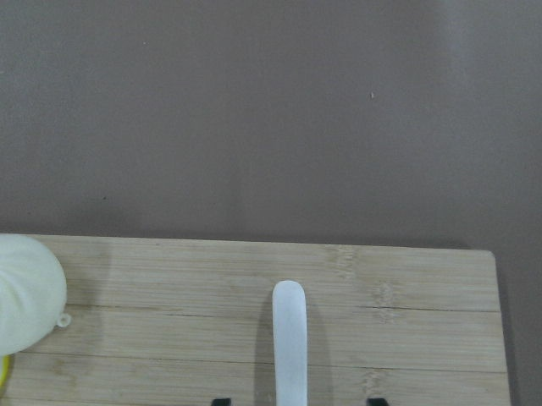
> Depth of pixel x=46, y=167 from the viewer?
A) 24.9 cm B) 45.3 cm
A
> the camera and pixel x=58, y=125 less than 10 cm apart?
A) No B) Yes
A
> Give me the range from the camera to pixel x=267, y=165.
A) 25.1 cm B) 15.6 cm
A
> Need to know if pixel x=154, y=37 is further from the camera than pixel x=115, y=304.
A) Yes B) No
A
